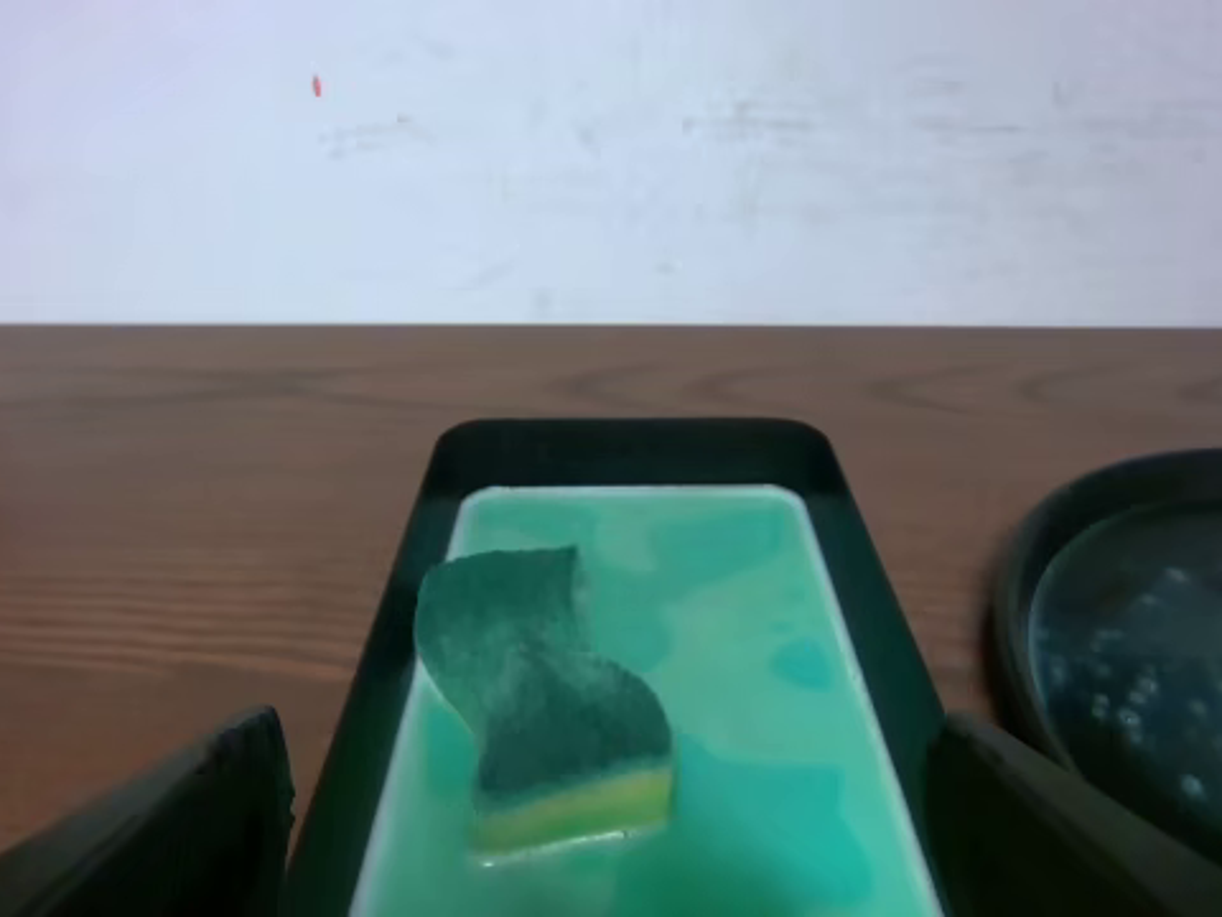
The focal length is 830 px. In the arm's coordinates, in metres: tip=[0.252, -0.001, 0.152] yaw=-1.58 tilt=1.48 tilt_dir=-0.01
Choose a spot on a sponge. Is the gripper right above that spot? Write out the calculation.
Sponge: pixel (563, 717)
Going straight down, the gripper lands: below the picture
Offset right in the picture: about -0.012 m
Offset up in the picture: about 0.117 m
Picture right, in the arm's axes = (cos(yaw), sin(yaw)) = (cos(-1.58), sin(-1.58)) = (-0.009, -1.000)
Picture up, in the arm's axes = (-sin(yaw), cos(yaw)) = (1.000, -0.009)
Move = offset right * picture right + offset up * picture up = -0.012 * (-0.009, -1.000) + 0.117 * (1.000, -0.009) = (0.117, 0.011) m
Goal = tip + move = (0.252, -0.001) + (0.117, 0.011) = (0.369, 0.010) m
Length of the move = sqrt(0.117^2 + 0.011^2) = 0.118 m
Lined up (within 0.02 m)? 0.118 >= 0.02, so no
